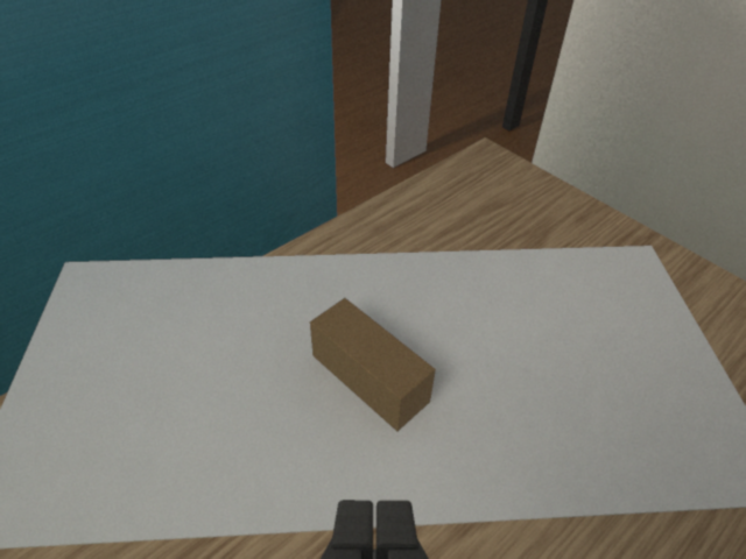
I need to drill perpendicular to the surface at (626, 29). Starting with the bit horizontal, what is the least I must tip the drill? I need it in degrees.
0
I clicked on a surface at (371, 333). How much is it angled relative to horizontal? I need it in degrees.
0
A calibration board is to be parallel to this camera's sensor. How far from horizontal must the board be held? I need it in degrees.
44
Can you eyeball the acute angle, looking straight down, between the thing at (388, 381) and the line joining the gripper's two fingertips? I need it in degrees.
45
